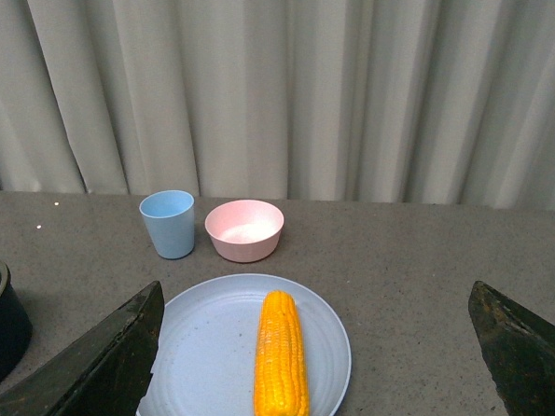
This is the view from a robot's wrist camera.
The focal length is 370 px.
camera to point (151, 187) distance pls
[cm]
Looking through the camera, point (151, 187) is about 70.4 centimetres away.
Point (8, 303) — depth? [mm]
Seen from the camera, point (8, 303) lies at a depth of 393 millimetres.
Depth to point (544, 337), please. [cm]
Along the camera's viewing axis, point (544, 337) is 7.5 centimetres out.
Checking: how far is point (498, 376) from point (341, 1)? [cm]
Between point (498, 376) and point (341, 1), the distance is 56.5 centimetres.
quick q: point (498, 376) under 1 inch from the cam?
no
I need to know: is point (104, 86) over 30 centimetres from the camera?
yes
